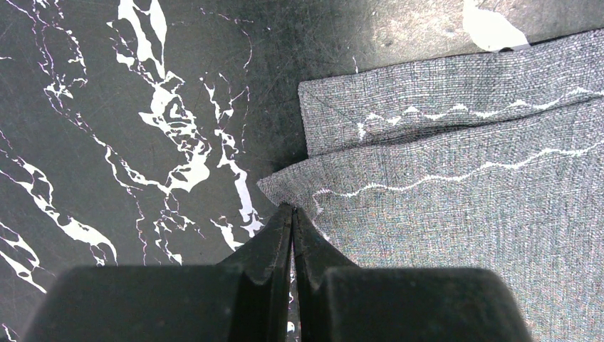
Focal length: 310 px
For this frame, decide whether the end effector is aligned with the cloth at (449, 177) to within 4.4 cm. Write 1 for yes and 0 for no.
0
